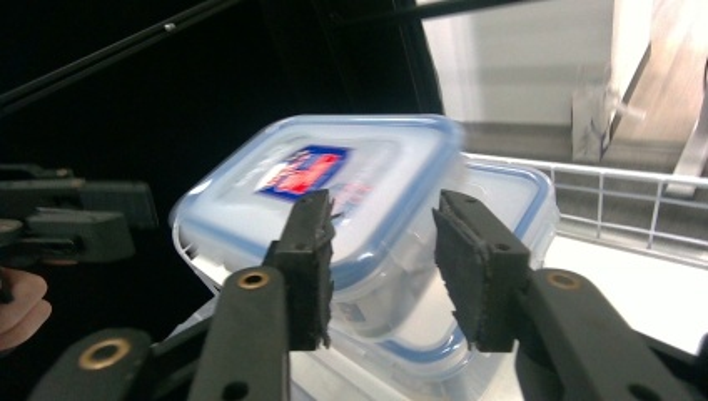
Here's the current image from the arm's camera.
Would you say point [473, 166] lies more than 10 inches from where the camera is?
No.
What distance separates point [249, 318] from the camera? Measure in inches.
2.5 inches.
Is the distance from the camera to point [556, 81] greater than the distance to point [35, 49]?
Yes.
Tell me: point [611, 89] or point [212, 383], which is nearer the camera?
Point [212, 383].
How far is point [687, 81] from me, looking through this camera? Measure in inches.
63.3 inches.
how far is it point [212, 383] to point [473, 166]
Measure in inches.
7.6 inches.
